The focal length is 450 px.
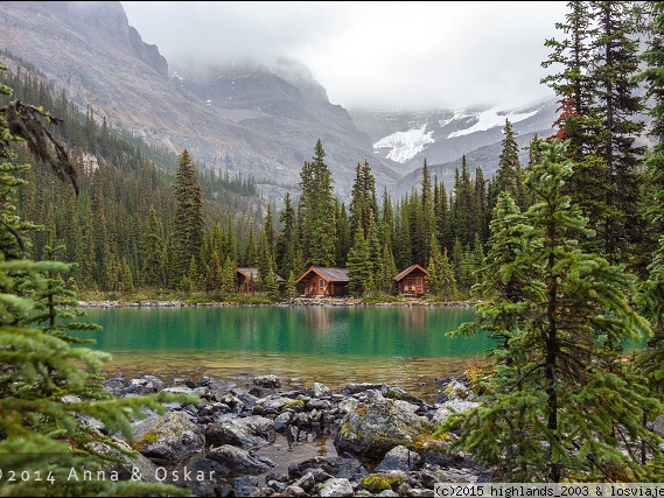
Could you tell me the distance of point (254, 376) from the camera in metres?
22.5

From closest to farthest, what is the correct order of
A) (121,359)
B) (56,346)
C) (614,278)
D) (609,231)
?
(56,346) < (614,278) < (609,231) < (121,359)

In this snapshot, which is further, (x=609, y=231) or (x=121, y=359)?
(x=121, y=359)

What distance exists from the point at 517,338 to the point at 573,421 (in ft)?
4.41

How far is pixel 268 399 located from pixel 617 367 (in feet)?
41.7

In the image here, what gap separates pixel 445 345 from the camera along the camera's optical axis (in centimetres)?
3187

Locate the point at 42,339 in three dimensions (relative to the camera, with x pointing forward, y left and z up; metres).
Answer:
(4.04, 2.53, -0.80)

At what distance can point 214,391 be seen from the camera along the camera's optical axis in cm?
1877

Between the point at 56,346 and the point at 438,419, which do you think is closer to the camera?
the point at 56,346

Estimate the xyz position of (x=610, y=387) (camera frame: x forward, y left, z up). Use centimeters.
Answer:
(607, -379, -189)

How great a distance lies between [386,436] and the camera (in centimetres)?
1156

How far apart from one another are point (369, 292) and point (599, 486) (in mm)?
69116

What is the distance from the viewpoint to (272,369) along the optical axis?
79.7ft

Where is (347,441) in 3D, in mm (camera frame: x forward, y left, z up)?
(11828, -403, -5024)

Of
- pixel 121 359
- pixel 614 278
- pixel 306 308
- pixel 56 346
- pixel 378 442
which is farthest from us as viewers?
pixel 306 308

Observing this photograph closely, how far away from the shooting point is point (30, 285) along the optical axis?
6.51 meters

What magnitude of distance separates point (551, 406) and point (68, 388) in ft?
21.9

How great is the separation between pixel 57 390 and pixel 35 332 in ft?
7.51

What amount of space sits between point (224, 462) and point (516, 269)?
769cm

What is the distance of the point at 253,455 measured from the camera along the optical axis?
1104 centimetres

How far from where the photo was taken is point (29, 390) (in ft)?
20.4

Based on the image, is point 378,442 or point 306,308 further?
point 306,308

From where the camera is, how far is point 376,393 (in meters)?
16.6
